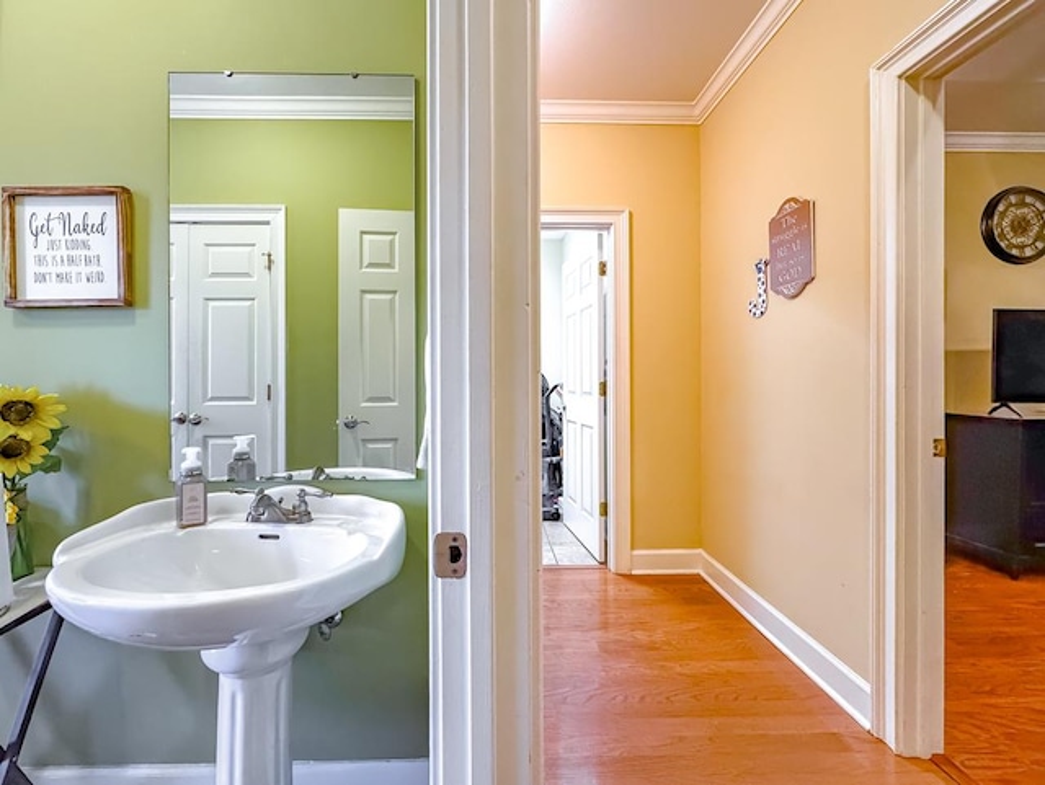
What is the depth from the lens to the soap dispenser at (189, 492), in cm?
122.8
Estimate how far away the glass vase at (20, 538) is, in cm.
123.5
